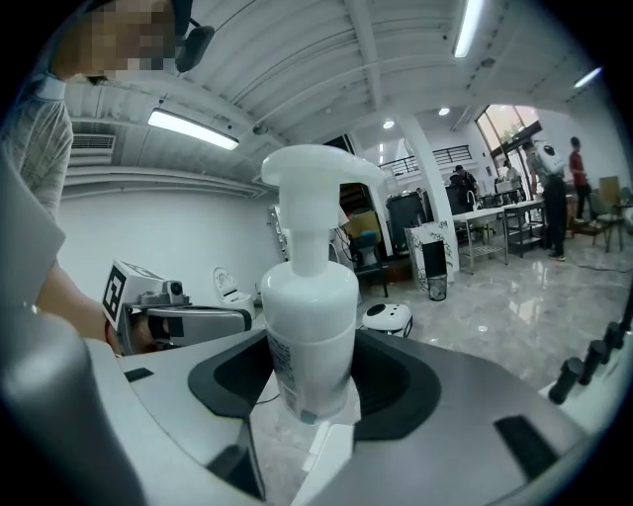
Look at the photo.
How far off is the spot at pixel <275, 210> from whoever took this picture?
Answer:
4.18 m.
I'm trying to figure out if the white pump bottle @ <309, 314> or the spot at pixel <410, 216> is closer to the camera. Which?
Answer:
The white pump bottle @ <309, 314>.
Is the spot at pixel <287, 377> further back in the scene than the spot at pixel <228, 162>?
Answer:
No.
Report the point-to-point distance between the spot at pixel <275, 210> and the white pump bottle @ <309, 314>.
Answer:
4.48 m.
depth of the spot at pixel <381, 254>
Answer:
2.40 m.
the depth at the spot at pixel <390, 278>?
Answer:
2.15 m.
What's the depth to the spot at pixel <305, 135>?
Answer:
2.21 m.
